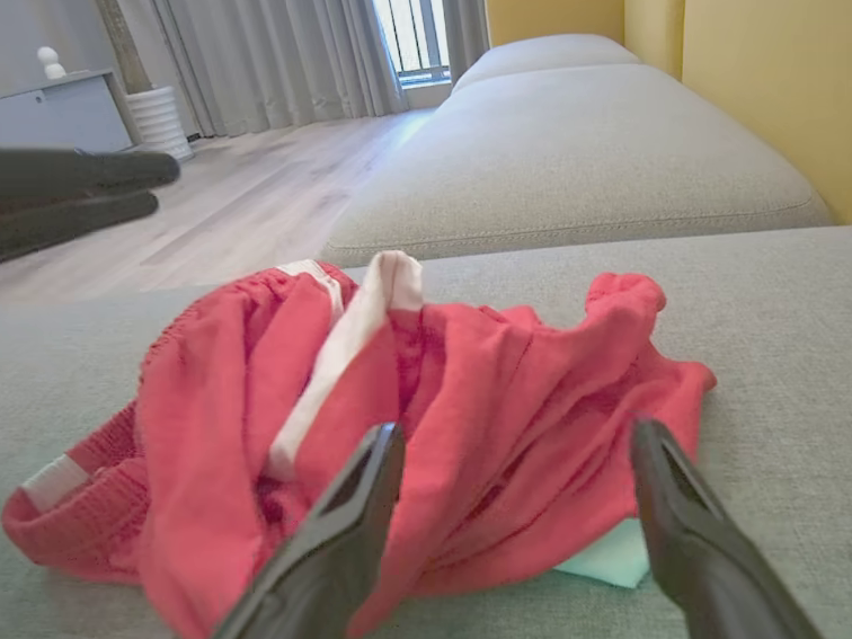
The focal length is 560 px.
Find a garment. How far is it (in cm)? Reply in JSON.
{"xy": [404, 353], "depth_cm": 17.0}
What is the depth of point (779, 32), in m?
0.719
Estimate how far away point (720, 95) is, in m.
0.997
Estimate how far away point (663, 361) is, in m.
0.214
